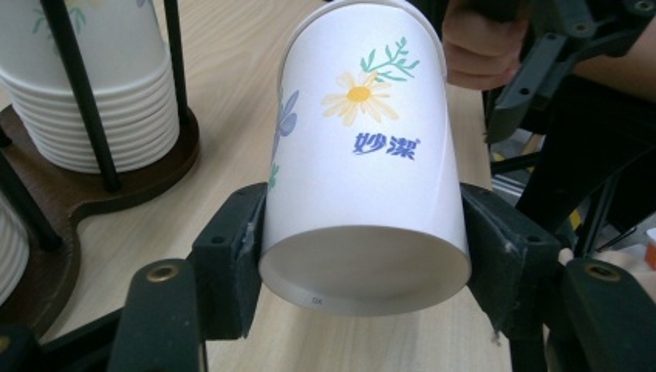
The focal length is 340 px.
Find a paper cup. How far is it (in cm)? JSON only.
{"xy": [365, 256], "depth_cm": 7.2}
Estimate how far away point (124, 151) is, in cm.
17.3
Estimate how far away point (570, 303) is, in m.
0.06
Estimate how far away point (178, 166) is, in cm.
19.5
